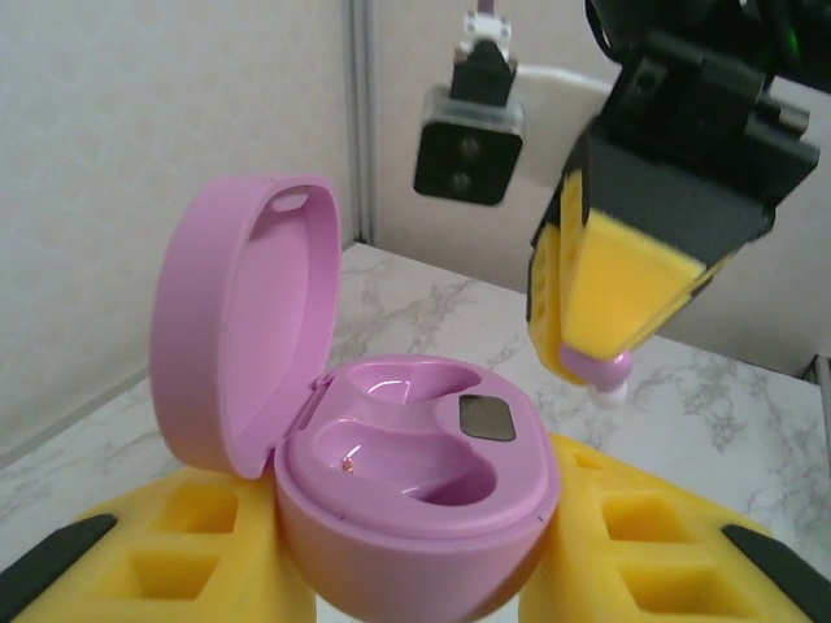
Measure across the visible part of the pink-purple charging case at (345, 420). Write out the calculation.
Actual size ≈ 5.6 cm
Endpoints: (174, 235), (509, 596)
Size in pixels = √((509 - 174)² + (596 - 235)²) = 492 px
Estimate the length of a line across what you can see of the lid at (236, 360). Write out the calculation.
Actual size ≈ 3.5 cm
Endpoints: (219, 470), (266, 175)
Size in pixels = √((266 - 219)² + (470 - 175)²) = 299 px
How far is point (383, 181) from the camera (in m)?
0.904
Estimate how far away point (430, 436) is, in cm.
7.4
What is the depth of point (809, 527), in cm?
45.8
